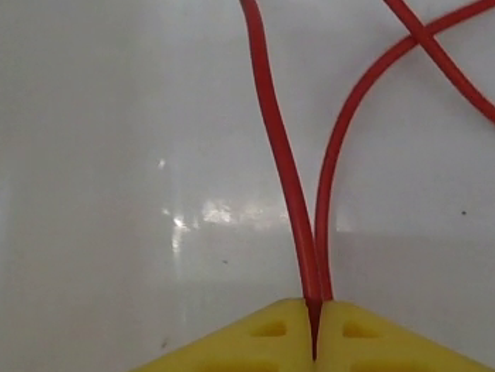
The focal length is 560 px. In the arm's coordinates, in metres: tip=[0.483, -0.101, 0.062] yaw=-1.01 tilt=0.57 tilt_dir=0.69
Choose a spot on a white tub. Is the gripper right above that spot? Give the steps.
White tub: at (37, 139)
Spot straight below the gripper: (327, 292)
Gap right in the picture ≈ -0.054 m
Gap up in the picture ≈ 0.033 m
Picture right, in the arm's axes = (cos(yaw), sin(yaw)) = (cos(-1.01), sin(-1.01)) = (0.532, -0.847)
Picture up, in the arm's axes = (-sin(yaw), cos(yaw)) = (0.847, 0.532)
Move = gap right × picture right + gap up × picture up = -0.054 × (0.532, -0.847) + 0.033 × (0.847, 0.532) = (-0.001, 0.063) m
Target = tip + move = (0.483, -0.101) + (-0.001, 0.063) = (0.482, -0.038) m
Distance to move = √((-0.001)² + 0.063²) = 0.063 m
Lined up (within 0.02 m)? 0.063 ≥ 0.02, so no
